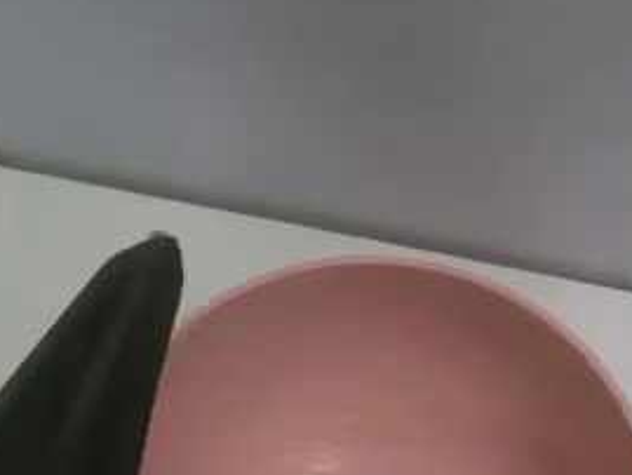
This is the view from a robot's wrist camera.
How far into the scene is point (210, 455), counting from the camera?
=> around 9.3 inches
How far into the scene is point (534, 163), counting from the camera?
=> around 10.9 inches
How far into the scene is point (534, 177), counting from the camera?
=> around 11.1 inches
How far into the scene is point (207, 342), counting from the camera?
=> around 9.0 inches
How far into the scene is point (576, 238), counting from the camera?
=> around 11.7 inches
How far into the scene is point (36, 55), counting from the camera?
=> around 12.3 inches
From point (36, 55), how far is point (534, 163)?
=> around 7.8 inches
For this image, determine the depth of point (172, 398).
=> around 8.8 inches
